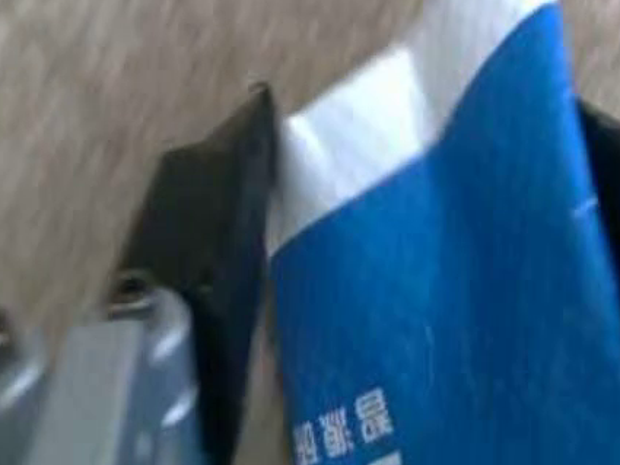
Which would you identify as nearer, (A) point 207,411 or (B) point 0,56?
(A) point 207,411

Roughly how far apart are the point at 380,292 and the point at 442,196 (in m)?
0.016

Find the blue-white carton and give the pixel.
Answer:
[470,357]

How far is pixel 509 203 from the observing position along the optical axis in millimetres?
106

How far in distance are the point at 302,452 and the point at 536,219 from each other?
0.047m

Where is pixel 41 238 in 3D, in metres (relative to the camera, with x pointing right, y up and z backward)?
(-0.048, 0.000, -0.130)

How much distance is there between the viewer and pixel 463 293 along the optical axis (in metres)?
0.110

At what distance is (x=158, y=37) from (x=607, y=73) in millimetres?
103

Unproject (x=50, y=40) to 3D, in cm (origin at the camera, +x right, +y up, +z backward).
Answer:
(-5.1, 2.9, -14.0)

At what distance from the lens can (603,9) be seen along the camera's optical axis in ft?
0.548

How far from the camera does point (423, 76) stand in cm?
12.0

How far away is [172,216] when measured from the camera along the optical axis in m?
0.094

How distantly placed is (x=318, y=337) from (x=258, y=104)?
3.1cm

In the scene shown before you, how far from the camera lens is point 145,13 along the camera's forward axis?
0.145 m

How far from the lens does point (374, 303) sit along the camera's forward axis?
0.115 metres

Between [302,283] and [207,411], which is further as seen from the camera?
[302,283]

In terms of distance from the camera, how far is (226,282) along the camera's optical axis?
0.288 feet
